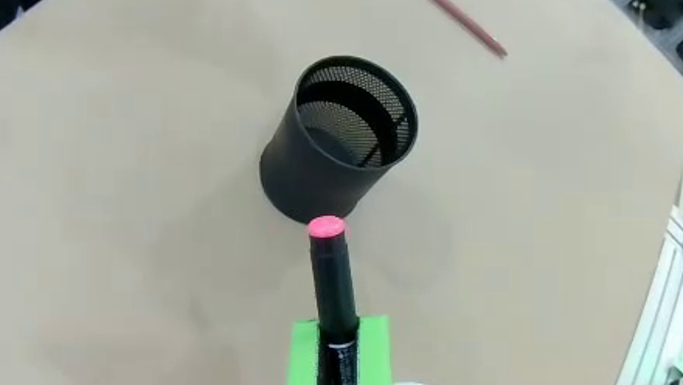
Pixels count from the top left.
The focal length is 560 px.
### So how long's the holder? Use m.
0.123 metres

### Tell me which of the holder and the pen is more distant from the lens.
the holder

